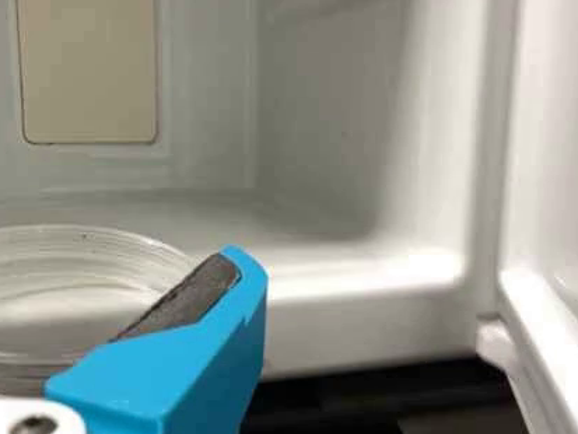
1. Pixel (16, 116) is how far from the camera?
[1] 0.27 m
[2] 0.43 m
2
2. Estimate the distance between the camera and pixel (392, 10).
[1] 0.45 m
[2] 0.31 m
[3] 0.21 m
[4] 0.14 m
2
3. What is the direct line distance between pixel (472, 240) and pixel (475, 49)?
[1] 0.03 m
[2] 0.05 m
[3] 0.07 m
[4] 0.11 m
3
4. distance camera pixel (458, 293)
[1] 0.12 m
[2] 0.25 m
2
5. Say the depth of pixel (472, 240).
[1] 0.43 m
[2] 0.15 m
[3] 0.25 m
3
6. please estimate depth for pixel (433, 168)
[1] 0.28 m
[2] 1.11 m
[3] 0.55 m
1
7. Looking at this photo, what's the depth of pixel (475, 49)?
[1] 0.25 m
[2] 0.15 m
1
